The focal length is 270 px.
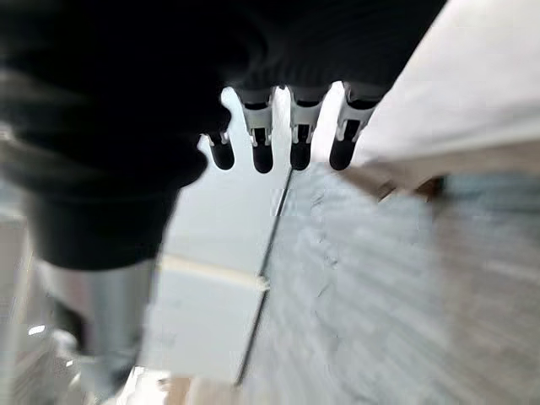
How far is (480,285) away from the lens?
25.76 inches

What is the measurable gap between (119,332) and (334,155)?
5.82 inches

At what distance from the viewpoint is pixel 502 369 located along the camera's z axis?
564 millimetres

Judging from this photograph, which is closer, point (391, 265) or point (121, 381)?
point (121, 381)

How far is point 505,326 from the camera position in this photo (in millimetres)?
578

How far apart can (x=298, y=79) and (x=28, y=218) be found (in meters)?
0.08

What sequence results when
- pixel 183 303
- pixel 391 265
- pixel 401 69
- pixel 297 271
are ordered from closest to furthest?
1. pixel 401 69
2. pixel 391 265
3. pixel 297 271
4. pixel 183 303

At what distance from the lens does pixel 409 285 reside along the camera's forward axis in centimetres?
87.3

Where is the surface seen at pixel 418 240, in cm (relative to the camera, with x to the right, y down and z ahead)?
(53.1, 8.4, 88.4)

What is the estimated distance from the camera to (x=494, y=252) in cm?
63.9

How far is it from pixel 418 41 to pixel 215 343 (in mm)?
2643

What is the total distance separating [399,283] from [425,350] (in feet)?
0.72

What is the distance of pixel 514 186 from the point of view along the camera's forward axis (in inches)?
24.74

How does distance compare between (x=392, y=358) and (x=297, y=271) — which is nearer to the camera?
(x=392, y=358)

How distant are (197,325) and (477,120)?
2494 millimetres

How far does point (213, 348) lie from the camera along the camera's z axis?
239.1 centimetres

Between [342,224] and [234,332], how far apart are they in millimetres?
1563

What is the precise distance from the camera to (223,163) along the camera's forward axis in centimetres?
20.0

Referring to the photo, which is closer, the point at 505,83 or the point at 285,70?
the point at 285,70

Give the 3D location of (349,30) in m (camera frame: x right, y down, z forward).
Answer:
(0.024, -0.049, 0.070)

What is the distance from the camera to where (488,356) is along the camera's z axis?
1.961 ft

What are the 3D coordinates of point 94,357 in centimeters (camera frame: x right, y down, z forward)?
(-4.1, 3.6, 6.8)

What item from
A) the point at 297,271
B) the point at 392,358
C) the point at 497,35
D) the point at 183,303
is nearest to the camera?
the point at 497,35
